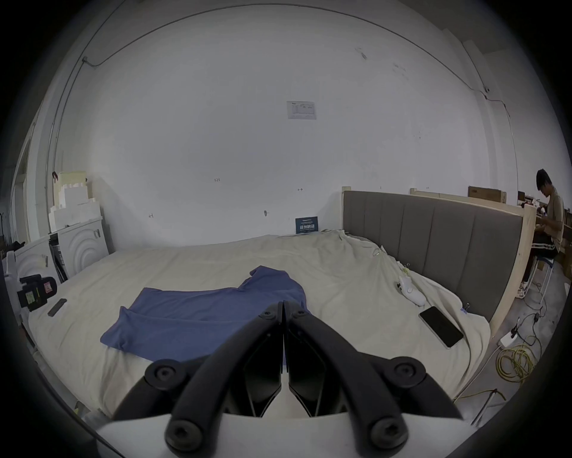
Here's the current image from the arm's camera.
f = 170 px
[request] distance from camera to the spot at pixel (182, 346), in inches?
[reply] About 12.3 in.
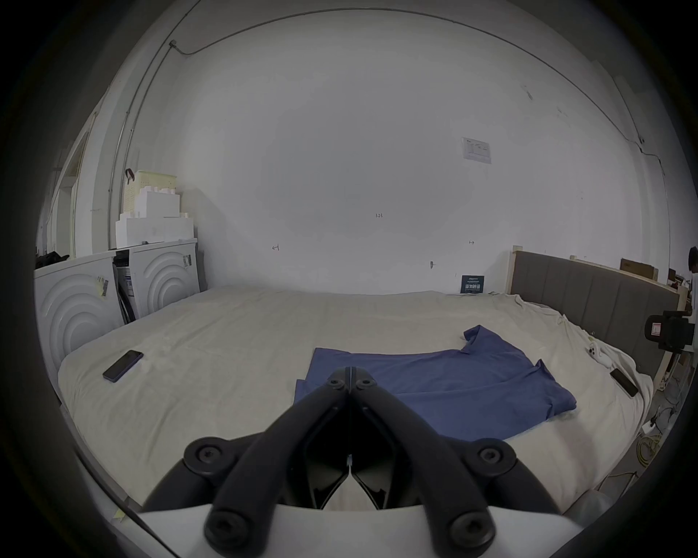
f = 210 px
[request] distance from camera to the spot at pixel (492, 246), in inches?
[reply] About 45.4 in.
